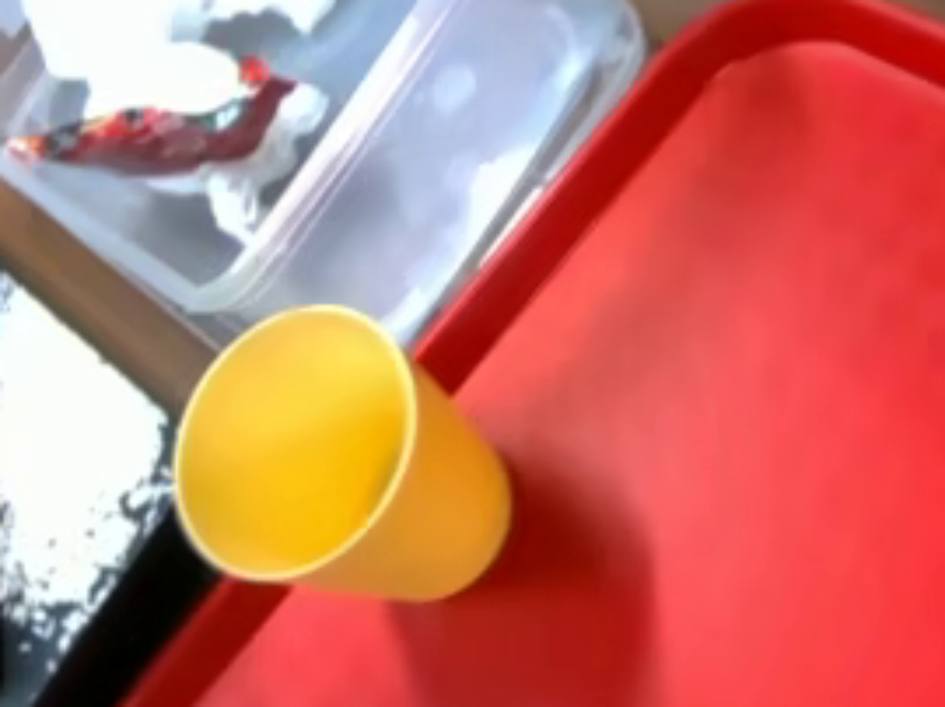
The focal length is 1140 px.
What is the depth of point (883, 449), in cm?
31.5
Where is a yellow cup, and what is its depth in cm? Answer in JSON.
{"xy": [344, 488], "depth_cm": 35.0}
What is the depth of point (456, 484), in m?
0.31
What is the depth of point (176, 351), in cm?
45.4
